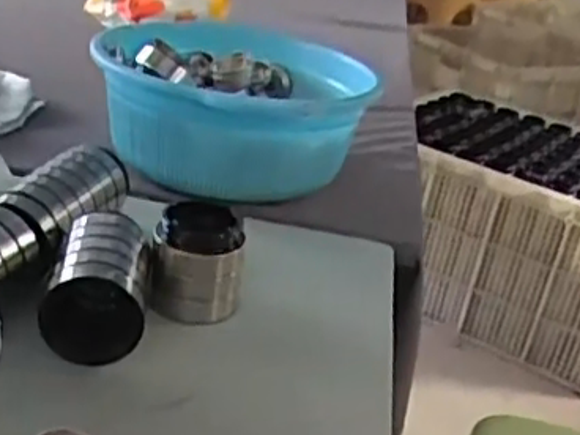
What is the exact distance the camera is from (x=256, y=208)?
0.846 m

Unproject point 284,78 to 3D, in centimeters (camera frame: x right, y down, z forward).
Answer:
(-0.8, -15.4, 101.8)

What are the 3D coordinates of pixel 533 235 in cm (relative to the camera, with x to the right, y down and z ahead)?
(51.8, 4.1, 201.1)

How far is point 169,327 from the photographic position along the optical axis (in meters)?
0.641

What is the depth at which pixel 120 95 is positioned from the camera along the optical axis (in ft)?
2.645

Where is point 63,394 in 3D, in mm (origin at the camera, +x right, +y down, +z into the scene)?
(-142, 111, 553)

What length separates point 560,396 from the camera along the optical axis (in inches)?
77.59

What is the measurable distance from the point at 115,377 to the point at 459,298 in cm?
158.9

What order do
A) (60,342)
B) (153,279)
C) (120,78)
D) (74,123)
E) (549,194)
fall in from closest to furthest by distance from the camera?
(60,342) < (153,279) < (120,78) < (74,123) < (549,194)

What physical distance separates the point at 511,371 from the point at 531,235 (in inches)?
12.27

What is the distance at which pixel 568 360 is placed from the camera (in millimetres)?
1995

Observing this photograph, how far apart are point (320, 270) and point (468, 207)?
4.314 feet

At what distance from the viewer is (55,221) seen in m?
0.670

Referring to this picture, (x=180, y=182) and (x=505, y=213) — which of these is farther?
(x=505, y=213)

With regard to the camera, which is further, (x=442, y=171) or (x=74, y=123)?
(x=442, y=171)

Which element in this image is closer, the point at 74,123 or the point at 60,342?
the point at 60,342

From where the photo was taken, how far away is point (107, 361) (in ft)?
1.959

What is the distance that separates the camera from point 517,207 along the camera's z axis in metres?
2.016

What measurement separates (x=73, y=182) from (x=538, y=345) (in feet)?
4.976

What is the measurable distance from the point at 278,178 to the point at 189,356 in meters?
0.255

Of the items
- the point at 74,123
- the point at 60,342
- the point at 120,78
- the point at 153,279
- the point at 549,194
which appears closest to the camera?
the point at 60,342

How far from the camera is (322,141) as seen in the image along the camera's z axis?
2.728 ft

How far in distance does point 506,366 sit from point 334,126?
1.390 meters
